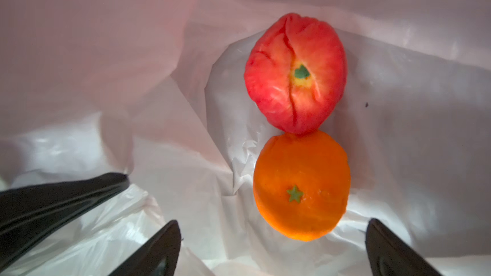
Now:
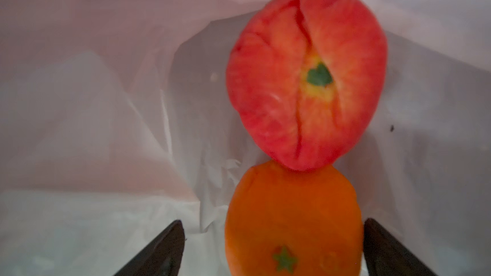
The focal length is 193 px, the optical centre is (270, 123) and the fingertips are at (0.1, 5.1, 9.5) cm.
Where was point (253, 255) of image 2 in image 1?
[273, 191]
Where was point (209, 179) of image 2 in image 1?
[235, 156]
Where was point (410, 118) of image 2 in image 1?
[378, 96]
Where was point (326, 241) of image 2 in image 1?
[322, 180]
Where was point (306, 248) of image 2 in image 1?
[309, 185]
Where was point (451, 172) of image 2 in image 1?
[409, 133]
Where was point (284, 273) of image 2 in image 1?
[294, 203]
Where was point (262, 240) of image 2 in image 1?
[279, 181]
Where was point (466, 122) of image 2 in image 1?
[418, 95]
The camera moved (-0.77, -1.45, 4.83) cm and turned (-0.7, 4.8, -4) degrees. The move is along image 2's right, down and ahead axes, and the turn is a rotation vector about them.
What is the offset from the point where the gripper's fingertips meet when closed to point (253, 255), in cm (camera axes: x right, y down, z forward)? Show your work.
In image 1: (273, 191)
Lens distortion: small
Without the rotation = (273, 191) rotated by (0.7, -4.8, 4) degrees = (252, 188)
Shift in y = 188 - 255 = -67 px
Pixels from centre = 188 - 123 = 65 px
Depth = (focal length * move down - pixels from centre * move ahead) / shift = (193 * (-1.45) - 65 * 4.83) / (-67) = (-279.85 - 313.95) / (-67) = -593.8 / (-67) = 8.9 cm
Right of the camera ~ -0.8 cm
Down from the camera ~ 5.7 cm
From the fingertips = (right, down, depth) - fingertips = (-0.8, 5.7, 8.9) - (0.1, 5.1, 9.5) = (-0.9, 0.6, -0.6) cm
Between the fingers? yes
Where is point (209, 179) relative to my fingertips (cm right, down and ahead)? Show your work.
In image 1: (235, 156)
Lens distortion: small
Without the rotation = (235, 156) rotated by (0.7, -4.8, 4) degrees = (216, 151)
Shift in y = 151 - 179 = -28 px
Pixels from centre = 151 - 123 = 28 px
Depth = (focal length * move down - pixels from centre * move ahead) / shift = (193 * (-1.45) - 28 * 4.83) / (-28) = (-279.85 - 135.24) / (-28) = -415.09 / (-28) = 14.8 cm
Right of the camera ~ -4.7 cm
Down from the camera ~ 4.0 cm
From the fingertips = (right, down, depth) - fingertips = (-4.7, 4.0, 14.8) - (0.1, 5.1, 9.5) = (-4.8, -1.1, 5.3) cm
Between the fingers? no
